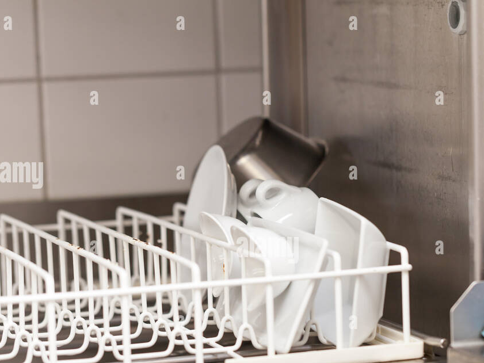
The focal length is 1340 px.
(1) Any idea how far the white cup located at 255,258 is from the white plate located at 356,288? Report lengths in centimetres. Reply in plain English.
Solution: The Euclidean distance from the white cup located at 255,258 to the white plate located at 356,288 measures 11 centimeters.
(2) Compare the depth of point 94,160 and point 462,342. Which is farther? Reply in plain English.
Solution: Looking at point 94,160 and point 462,342, the one further back is point 94,160.
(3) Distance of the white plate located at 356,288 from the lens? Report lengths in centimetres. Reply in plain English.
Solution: The white plate located at 356,288 sits 135 centimeters from the camera.
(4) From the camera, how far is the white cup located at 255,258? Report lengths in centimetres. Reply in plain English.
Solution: The depth of the white cup located at 255,258 is 133 centimeters.
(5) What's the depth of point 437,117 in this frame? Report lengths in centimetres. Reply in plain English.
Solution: Looking through the camera, point 437,117 is about 148 centimeters away.
